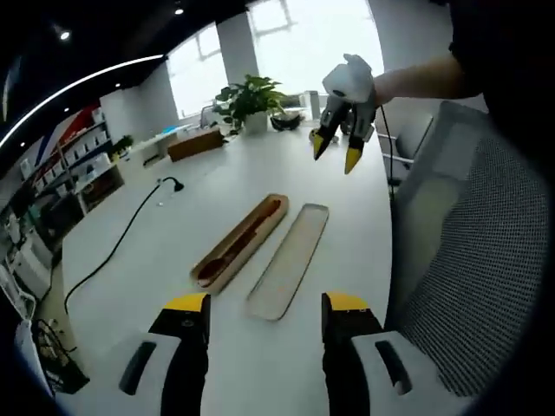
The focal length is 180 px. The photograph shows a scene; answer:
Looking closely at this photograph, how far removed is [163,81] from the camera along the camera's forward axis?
331.7 centimetres

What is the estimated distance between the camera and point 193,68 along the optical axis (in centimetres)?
280.8

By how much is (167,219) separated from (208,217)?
12.7 centimetres

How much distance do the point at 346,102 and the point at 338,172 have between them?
0.234 meters

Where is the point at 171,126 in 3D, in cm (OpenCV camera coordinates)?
(-276.6, -232.8, 413.0)

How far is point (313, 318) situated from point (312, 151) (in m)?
0.576

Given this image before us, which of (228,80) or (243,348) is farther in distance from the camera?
(228,80)

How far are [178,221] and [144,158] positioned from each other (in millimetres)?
4902

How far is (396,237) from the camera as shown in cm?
28.9

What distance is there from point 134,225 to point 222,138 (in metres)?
0.640

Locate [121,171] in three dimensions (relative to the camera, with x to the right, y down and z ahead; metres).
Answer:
(-2.396, -0.629, 2.161)

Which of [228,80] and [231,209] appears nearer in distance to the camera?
[231,209]

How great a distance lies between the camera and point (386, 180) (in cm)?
41.1

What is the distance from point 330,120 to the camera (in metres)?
0.297

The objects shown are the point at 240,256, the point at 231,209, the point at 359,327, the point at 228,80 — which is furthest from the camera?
the point at 228,80

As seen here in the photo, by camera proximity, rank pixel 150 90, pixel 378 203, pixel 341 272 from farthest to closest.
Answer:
pixel 150 90, pixel 378 203, pixel 341 272

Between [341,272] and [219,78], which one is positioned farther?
[219,78]

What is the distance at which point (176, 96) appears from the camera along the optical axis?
3.476 metres

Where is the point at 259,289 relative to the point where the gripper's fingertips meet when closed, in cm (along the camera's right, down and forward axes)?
(-1.4, 6.0, 11.8)

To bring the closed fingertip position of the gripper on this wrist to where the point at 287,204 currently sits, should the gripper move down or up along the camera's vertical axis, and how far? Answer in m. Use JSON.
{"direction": "up", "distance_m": 0.063}

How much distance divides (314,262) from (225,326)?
159mm

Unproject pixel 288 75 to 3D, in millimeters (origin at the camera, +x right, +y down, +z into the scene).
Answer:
(250, -2006, 2189)

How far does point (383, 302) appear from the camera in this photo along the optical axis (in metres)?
0.186

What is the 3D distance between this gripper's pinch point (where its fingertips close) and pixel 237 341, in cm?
13.0

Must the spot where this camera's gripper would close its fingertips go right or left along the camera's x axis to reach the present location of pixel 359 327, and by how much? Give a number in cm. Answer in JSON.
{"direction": "right", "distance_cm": 4.2}

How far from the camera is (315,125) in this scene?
3.288 feet

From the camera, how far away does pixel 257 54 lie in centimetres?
211.8
